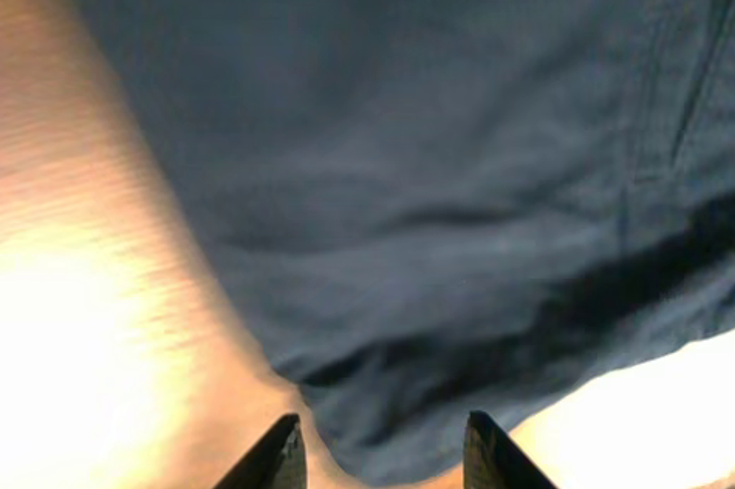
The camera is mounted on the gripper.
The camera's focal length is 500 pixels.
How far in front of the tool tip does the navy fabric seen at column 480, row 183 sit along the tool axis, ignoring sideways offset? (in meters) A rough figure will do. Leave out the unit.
0.08
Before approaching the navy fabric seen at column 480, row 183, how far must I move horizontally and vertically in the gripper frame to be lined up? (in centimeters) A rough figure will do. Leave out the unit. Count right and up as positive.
[+3, +3]
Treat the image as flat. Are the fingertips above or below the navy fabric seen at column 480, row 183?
below
